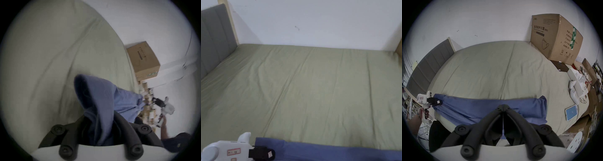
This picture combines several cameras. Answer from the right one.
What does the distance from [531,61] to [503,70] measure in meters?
0.25

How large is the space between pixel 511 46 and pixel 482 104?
69.1 cm

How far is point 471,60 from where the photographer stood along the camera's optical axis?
0.50m

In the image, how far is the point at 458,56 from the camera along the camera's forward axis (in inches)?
25.91

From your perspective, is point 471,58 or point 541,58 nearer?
point 541,58

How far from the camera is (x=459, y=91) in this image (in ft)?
1.00

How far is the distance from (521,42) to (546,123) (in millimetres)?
965

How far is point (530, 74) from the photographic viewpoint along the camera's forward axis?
0.35 m

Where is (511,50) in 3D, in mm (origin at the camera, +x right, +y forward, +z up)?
(92, 560, 307)

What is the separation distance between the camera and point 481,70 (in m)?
0.40

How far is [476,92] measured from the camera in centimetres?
29.2

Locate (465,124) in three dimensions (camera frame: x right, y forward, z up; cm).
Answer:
(-16.3, 18.3, -19.5)

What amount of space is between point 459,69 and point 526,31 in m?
1.07

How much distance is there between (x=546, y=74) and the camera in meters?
0.34

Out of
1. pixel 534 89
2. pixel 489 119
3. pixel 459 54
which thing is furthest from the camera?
pixel 459 54

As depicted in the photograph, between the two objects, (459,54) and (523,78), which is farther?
(459,54)

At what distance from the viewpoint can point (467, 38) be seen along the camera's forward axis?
2.494 ft

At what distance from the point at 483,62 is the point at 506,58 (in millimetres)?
199

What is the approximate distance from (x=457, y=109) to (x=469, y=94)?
0.359 ft

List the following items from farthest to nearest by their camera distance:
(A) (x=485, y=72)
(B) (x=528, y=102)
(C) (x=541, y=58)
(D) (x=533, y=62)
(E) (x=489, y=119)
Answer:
(C) (x=541, y=58), (D) (x=533, y=62), (A) (x=485, y=72), (B) (x=528, y=102), (E) (x=489, y=119)

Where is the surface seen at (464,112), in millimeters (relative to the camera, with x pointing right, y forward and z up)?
(-183, 221, -152)

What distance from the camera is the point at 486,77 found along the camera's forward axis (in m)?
0.35

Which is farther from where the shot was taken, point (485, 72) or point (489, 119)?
point (485, 72)
